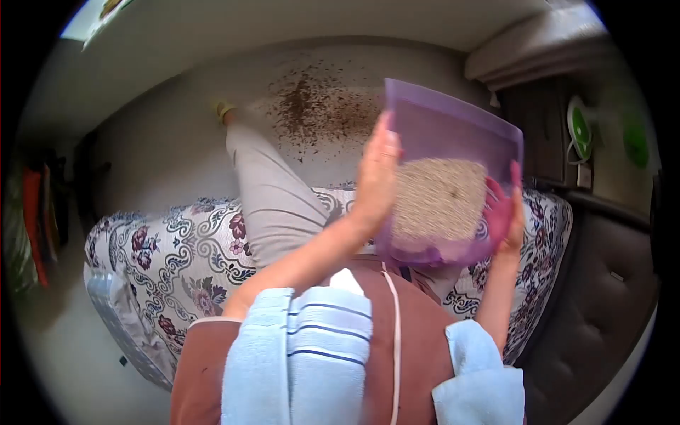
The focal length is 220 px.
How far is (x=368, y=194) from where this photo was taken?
0.237 meters

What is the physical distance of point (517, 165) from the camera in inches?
10.12

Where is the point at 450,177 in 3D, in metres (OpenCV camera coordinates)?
(0.182, -0.074, 0.303)

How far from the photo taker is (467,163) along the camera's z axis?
0.296 metres

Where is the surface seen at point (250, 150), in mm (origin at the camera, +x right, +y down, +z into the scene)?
(-190, -169, 450)

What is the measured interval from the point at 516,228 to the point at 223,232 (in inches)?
23.96

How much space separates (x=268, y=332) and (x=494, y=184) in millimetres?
405

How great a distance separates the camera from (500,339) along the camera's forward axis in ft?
0.851

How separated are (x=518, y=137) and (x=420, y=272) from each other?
1.035ft

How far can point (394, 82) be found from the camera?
0.227 metres

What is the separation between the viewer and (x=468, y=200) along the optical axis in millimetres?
311

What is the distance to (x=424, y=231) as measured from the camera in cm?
33.3

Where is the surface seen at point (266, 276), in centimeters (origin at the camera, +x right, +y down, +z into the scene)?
(-9.1, 6.9, 27.3)

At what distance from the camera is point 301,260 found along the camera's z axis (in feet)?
0.858

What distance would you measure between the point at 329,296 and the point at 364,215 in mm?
97

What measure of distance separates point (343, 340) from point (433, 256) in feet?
0.784

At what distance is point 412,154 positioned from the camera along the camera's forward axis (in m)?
0.296
